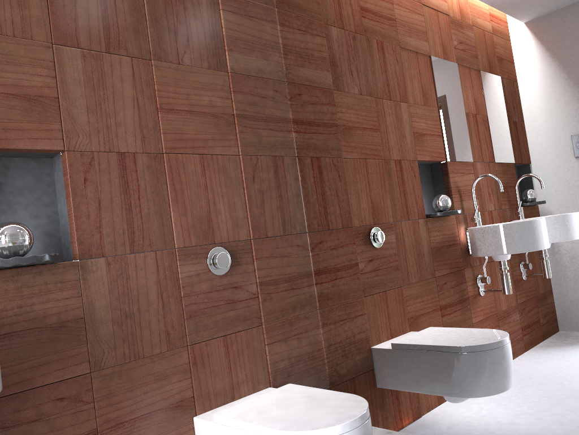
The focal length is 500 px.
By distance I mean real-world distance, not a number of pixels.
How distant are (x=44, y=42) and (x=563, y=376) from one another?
174 centimetres

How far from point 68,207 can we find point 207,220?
1.51 feet

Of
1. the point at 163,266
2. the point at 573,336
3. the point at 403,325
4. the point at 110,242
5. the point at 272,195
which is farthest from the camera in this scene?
the point at 272,195

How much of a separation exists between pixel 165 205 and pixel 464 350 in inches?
42.0

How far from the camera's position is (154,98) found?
5.48 feet

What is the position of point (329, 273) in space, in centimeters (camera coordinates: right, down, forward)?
(16, 22, 199)

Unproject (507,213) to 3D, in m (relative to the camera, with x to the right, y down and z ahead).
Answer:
(0.64, -0.01, 1.46)

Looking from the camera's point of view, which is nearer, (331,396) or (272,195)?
(331,396)

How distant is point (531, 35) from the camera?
1384 millimetres

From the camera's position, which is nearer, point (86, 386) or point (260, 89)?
point (86, 386)

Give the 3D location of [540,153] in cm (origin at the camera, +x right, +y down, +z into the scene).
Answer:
(69, -18, 139)

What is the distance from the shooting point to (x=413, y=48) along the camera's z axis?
65.1 inches

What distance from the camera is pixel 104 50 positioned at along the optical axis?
1573mm

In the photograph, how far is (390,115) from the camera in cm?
173

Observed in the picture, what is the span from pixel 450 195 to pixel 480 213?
0.38 ft

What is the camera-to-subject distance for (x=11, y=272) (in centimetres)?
131

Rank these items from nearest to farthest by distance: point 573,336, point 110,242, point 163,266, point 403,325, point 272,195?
point 573,336 < point 110,242 < point 163,266 < point 403,325 < point 272,195

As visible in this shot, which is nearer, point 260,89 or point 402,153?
point 402,153

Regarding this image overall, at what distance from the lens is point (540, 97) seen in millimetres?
1378

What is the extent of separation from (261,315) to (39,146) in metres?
0.93

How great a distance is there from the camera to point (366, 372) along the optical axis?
1885 mm

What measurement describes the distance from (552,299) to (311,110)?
1.10 meters

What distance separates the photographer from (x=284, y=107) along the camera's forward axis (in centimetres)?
207
